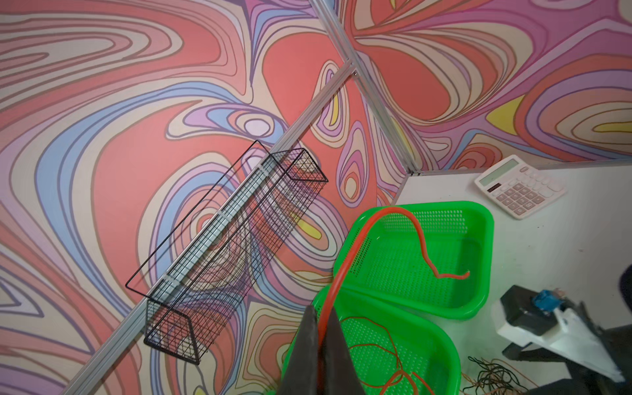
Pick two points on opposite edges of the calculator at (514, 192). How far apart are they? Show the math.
Actual span ≈ 12.7 cm
Edges: (502, 208), (534, 168)
Apparent span = √((534 − 502)² + (208 − 168)²) = 51 px
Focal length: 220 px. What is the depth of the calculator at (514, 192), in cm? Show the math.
Distance from the camera = focal length × actual span / apparent span = 220 × 12.7 / 51 = 54.8 cm
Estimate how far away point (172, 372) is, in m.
0.474
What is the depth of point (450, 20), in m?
0.501
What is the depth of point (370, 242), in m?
0.745
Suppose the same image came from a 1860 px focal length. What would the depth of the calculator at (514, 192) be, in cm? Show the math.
Distance from the camera = focal length × actual span / apparent span = 1860 × 12.7 / 51 = 463.2 cm
